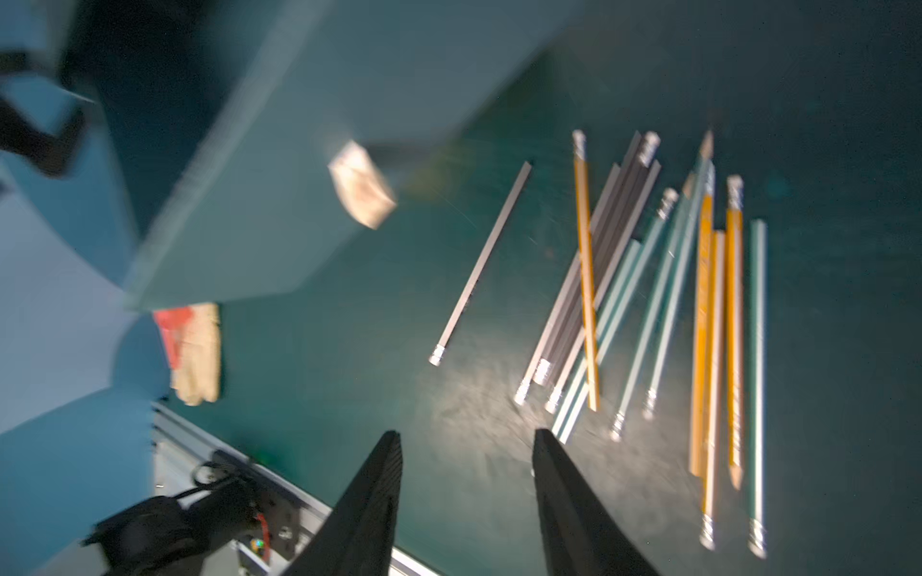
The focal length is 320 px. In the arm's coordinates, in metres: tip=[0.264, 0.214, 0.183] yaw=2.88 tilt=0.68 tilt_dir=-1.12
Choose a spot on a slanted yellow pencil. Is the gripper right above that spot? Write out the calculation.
Slanted yellow pencil: at (585, 249)
Spot straight below the gripper: (575, 355)
Error right in the picture ≈ 0.008 m
Error up in the picture ≈ 0.076 m
Picture right, in the arm's axes = (cos(yaw), sin(yaw)) = (cos(2.88), sin(2.88)) = (-0.966, 0.259)
Picture up, in the arm's axes = (-sin(yaw), cos(yaw)) = (-0.259, -0.966)
Move = error right × picture right + error up × picture up = 0.008 × (-0.966, 0.259) + 0.076 × (-0.259, -0.966) = (-0.027, -0.071) m
Target = tip + move = (0.264, 0.214) + (-0.027, -0.071) = (0.237, 0.143) m
Distance to move = √((-0.027)² + (-0.071)²) = 0.076 m
Lined up (within 0.02 m)? 0.076 ≥ 0.02, so no
